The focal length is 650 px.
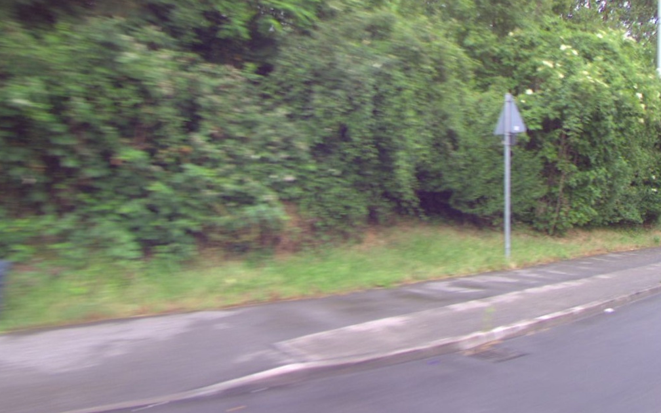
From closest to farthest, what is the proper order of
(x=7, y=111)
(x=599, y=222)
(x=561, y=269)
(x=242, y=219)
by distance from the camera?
(x=7, y=111)
(x=242, y=219)
(x=561, y=269)
(x=599, y=222)

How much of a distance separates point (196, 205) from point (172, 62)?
6.70ft

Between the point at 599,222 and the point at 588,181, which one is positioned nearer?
the point at 588,181

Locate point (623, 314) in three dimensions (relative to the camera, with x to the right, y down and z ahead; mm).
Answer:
(3844, 1356, 8823)

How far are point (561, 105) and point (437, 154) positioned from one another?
3.63 m

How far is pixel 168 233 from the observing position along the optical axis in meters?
9.49

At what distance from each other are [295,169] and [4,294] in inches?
188

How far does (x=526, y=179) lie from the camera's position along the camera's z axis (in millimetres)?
14804

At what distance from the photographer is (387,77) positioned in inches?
416

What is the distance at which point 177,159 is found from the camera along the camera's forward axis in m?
10.2

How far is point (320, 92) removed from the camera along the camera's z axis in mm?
10992

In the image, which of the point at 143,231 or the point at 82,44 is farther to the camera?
the point at 143,231

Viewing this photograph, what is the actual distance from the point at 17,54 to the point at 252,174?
3701mm

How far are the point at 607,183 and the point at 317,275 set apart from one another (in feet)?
34.0

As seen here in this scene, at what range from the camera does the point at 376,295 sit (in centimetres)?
884

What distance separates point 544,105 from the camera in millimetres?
14665

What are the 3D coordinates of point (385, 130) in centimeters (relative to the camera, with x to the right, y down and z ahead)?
(90, -122, 1087)

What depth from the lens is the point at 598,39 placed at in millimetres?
15743

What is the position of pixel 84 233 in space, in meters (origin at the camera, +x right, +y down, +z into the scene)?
(-3.45, 0.37, 8.95)

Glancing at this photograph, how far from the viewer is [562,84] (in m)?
14.6

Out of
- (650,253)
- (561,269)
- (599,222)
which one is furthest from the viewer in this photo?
(599,222)

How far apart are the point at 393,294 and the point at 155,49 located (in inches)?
189

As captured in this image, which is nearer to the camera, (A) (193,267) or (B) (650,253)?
(A) (193,267)
